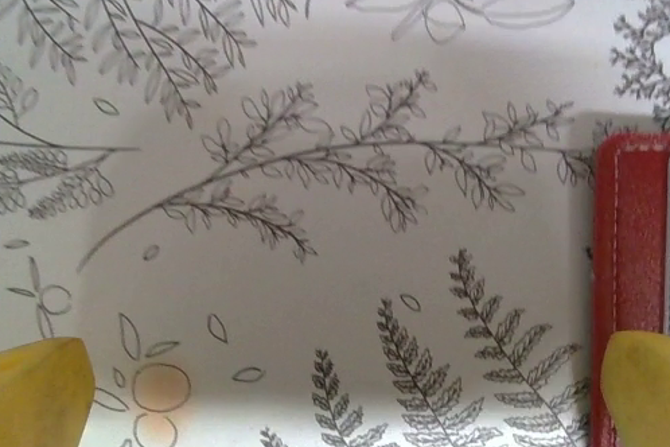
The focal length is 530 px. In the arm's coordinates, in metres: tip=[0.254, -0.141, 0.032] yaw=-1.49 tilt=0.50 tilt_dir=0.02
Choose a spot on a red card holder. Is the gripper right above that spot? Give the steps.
Red card holder: pixel (633, 162)
Spot straight below the gripper: (345, 327)
Gap right in the image ≈ 0.061 m
Gap up in the image ≈ 0.035 m
Image right, in the arm's axes = (cos(yaw), sin(yaw)) = (cos(-1.49), sin(-1.49)) = (0.081, -0.997)
Image up, in the arm's axes = (-sin(yaw), cos(yaw)) = (0.997, 0.081)
Move = gap right × image right + gap up × image up = 0.061 × (0.081, -0.997) + 0.035 × (0.997, 0.081) = (0.040, -0.058) m
New position = tip + move = (0.254, -0.141) + (0.040, -0.058) = (0.294, -0.199) m
Distance to move = √(0.040² + (-0.058)²) = 0.070 m
Lined up (within 0.02 m)? 0.070 ≥ 0.02, so no
